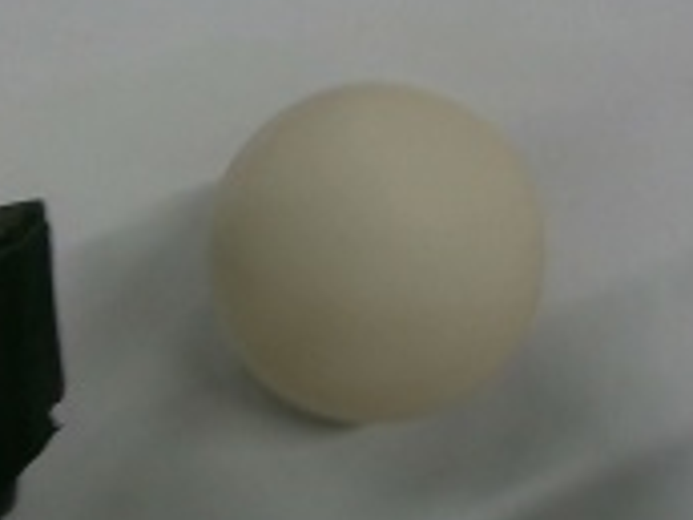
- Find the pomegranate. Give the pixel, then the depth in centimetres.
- Pomegranate not found.
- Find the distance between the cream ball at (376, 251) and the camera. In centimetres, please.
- Around 8.9 centimeters.
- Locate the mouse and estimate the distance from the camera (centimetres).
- Mouse not found.
